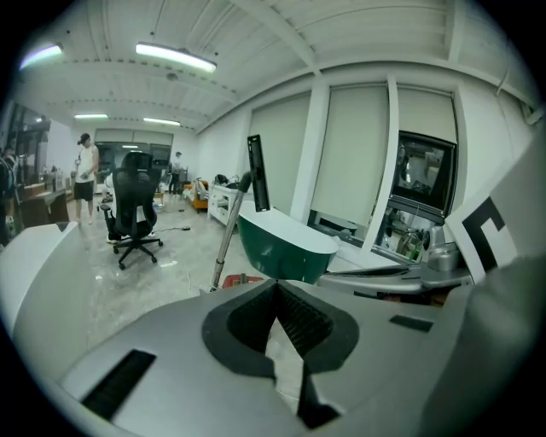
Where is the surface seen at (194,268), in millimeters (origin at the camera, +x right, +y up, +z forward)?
(-871, -553, 1205)

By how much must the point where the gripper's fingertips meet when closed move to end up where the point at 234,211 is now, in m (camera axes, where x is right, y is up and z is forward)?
(-0.158, 0.075, 0.352)

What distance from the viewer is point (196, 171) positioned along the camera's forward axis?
4489 millimetres

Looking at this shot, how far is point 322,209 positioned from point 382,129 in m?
1.223

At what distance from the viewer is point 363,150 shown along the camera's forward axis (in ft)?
4.001

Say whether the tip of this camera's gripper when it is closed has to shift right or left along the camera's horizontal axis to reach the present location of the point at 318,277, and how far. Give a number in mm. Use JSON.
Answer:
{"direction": "right", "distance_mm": 426}

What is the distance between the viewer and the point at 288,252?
1106 millimetres

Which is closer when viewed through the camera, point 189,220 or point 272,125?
point 272,125

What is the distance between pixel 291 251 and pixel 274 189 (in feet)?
4.395

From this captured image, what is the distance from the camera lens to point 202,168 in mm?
4010

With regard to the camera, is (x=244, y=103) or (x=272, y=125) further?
(x=244, y=103)

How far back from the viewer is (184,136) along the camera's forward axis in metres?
3.971

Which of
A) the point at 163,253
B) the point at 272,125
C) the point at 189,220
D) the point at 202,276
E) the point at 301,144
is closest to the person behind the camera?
the point at 202,276

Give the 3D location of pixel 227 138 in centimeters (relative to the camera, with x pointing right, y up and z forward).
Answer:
(-119.1, 196.2, 283.3)

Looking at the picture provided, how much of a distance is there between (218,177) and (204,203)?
2.738 ft

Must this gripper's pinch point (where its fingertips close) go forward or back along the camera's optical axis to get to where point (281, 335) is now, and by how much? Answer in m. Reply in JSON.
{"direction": "forward", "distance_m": 0.642}

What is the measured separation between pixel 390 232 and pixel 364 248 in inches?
16.34

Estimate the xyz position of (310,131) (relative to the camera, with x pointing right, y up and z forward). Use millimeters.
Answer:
(456, 1115, 1480)

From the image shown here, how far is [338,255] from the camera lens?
53.40 inches

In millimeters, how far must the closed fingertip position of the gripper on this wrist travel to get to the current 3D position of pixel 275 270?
1245

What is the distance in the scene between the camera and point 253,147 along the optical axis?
40.0cm

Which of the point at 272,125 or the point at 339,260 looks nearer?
the point at 339,260

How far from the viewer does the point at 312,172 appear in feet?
5.135

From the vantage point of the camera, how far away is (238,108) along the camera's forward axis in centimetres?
250.0

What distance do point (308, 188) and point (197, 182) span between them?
9.196 ft

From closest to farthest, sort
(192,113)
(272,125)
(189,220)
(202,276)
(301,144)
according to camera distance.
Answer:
1. (202,276)
2. (301,144)
3. (272,125)
4. (189,220)
5. (192,113)

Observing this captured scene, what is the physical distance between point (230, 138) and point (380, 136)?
2.956 m
